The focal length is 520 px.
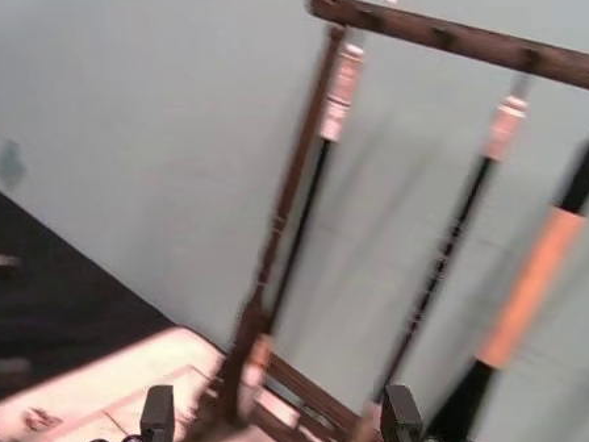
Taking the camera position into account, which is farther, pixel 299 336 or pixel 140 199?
pixel 140 199

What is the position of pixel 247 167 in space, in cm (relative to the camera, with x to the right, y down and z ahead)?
(-4.6, -5.2, 51.0)

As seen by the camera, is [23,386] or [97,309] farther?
[97,309]

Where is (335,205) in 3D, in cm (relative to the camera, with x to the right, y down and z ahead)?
(3.5, -1.3, 45.4)

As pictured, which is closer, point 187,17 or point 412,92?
point 412,92

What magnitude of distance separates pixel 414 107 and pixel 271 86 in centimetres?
14.2

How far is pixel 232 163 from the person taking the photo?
20.52 inches

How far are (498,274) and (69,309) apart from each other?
0.407 m

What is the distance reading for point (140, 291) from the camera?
0.627m

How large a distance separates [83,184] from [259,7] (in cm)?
36.0

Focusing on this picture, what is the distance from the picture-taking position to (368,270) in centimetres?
44.2

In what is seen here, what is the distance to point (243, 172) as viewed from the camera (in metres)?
0.513

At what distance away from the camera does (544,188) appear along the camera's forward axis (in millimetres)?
357

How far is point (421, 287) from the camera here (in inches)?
16.37

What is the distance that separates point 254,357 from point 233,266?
0.138 meters

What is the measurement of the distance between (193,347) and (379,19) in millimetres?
346

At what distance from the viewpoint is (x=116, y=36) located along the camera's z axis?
602mm

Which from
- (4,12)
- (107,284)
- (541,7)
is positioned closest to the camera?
(541,7)

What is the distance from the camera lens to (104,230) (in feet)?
2.190

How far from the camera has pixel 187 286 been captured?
22.76 inches

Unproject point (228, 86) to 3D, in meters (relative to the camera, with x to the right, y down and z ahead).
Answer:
(-0.066, -0.133, 0.512)

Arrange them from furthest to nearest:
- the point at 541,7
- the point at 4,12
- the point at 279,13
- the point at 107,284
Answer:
the point at 4,12 > the point at 107,284 > the point at 279,13 > the point at 541,7

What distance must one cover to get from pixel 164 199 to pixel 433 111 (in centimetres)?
32.2
